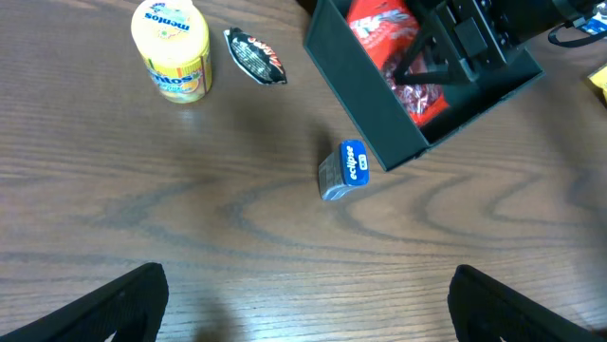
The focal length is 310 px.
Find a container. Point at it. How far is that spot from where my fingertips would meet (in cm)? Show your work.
Where the fingertips would meet: at (302, 280), depth ~ 9.5 cm
Container: at (169, 28), depth ~ 23.2 cm
Forward = object depth - fingertip depth = 23.2 - 9.5 = 13.7 cm
Right of the fingertips ~ -10.2 cm
Down from the fingertips ~ -14.2 cm
Distance = sqrt(forward**2 + right**2 + down**2) = sqrt(13.7**2 + (-10.2)**2 + (-14.2)**2) = 22.2 cm
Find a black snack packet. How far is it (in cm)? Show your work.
Location: (253, 55)
Edge pixels: (224, 31), (284, 82)
Size in pixels = sqrt((284 - 224)**2 + (82 - 31)**2) = 79 px
True size ~ 8.3 cm
Distance = focal length * true size / size in pixels = 310 * 8.3 / 79 = 32.6 cm
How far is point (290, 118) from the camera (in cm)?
33.8
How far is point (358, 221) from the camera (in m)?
0.328
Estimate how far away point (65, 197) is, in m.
0.268
